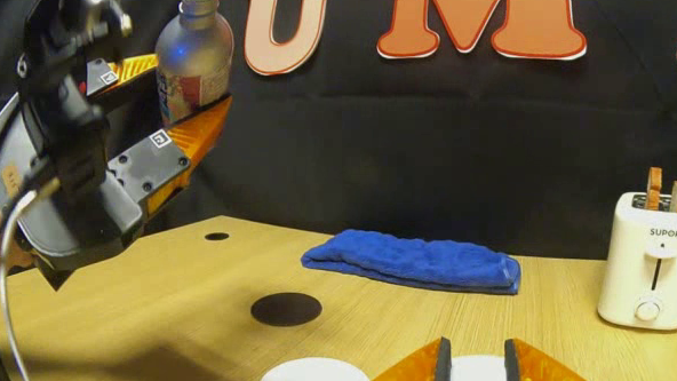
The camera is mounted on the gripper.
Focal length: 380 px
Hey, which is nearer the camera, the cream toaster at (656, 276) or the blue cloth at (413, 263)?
The cream toaster
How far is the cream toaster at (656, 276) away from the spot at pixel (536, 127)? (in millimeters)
329 millimeters
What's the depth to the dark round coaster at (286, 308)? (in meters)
0.489 meters
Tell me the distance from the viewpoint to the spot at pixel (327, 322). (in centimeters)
44.8 centimeters
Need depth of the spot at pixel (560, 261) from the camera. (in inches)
21.3 inches
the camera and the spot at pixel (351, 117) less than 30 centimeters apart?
No
